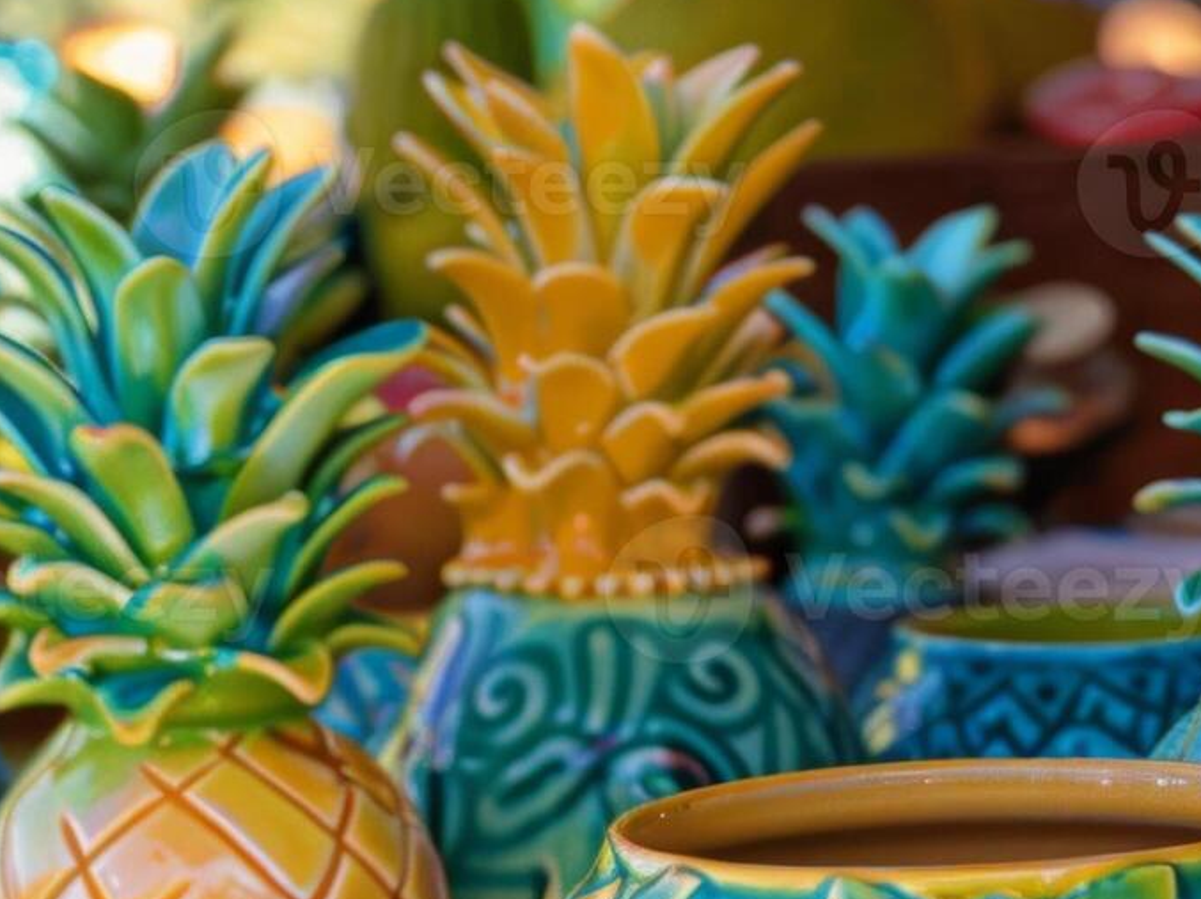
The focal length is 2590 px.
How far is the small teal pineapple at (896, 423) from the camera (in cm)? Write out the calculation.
Opposite edges: (856, 208), (856, 694)
Actual span ≈ 22.3 cm
Span in the image = 694 − 208 = 486 px
Depth = focal length × actual span / span in the image = 2590 × 22.3 / 486 = 118.8 cm
